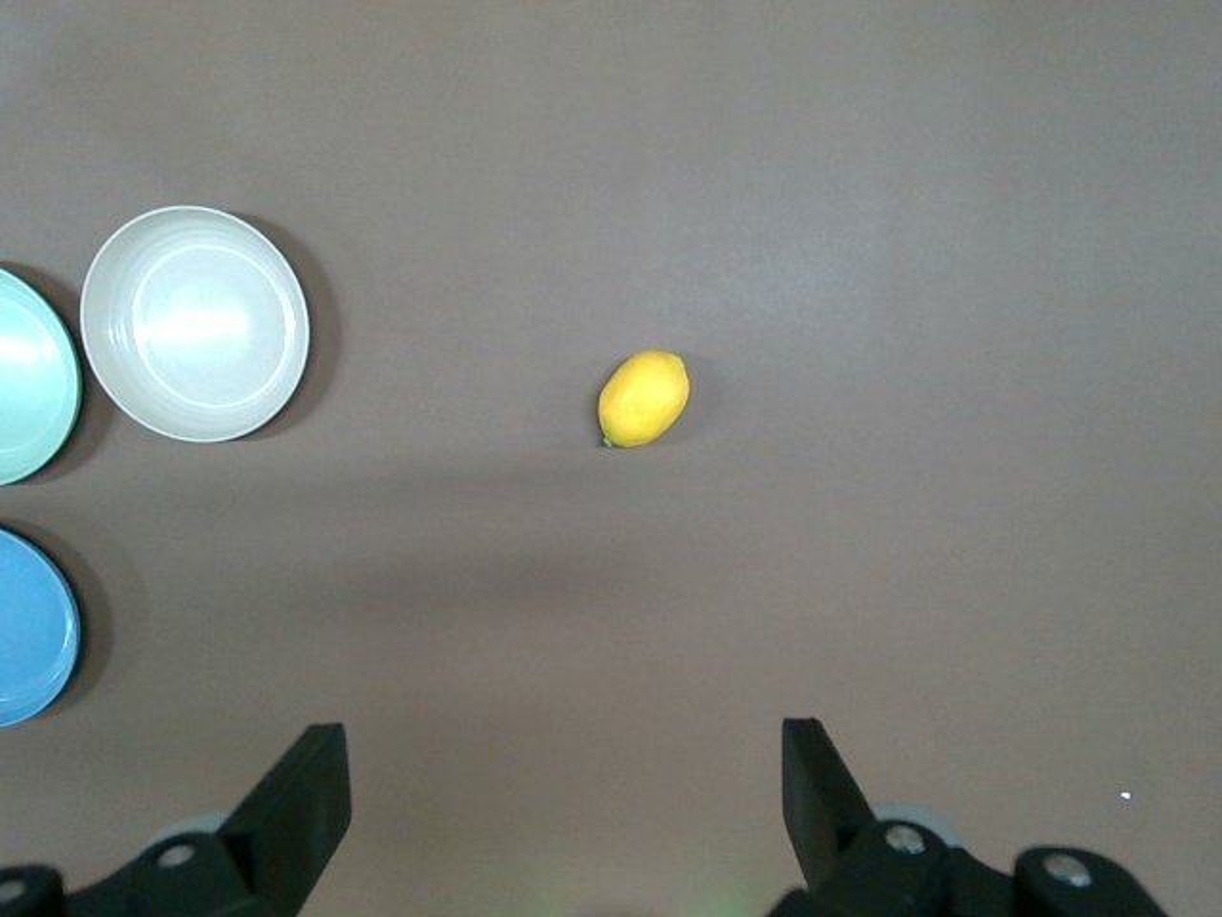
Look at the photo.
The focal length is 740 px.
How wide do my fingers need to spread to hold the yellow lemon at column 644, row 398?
0.073 metres.
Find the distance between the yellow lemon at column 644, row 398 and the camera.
0.586 metres.
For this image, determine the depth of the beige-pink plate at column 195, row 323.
0.643 metres.
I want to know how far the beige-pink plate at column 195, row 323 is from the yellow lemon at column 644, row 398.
0.401 metres.
